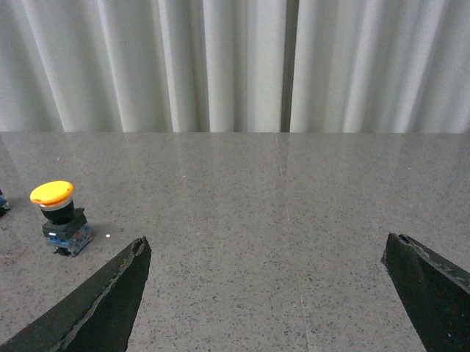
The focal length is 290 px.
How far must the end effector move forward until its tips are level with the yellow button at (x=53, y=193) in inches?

about 6 inches

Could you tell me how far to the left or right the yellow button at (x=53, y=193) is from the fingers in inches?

left: 7 inches

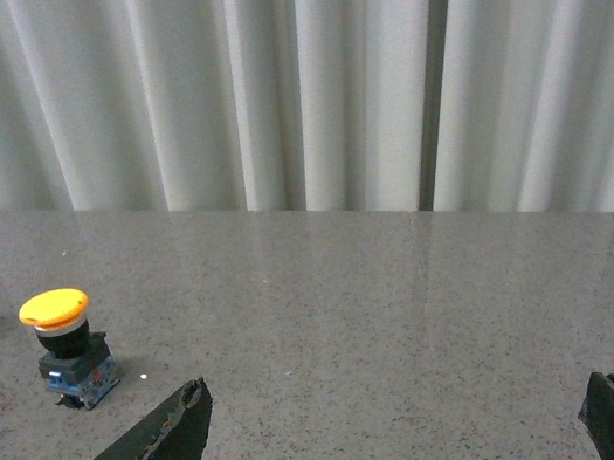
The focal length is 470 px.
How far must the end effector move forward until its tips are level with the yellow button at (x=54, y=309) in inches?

about 6 inches

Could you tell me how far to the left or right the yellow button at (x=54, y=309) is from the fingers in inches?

left: 7 inches

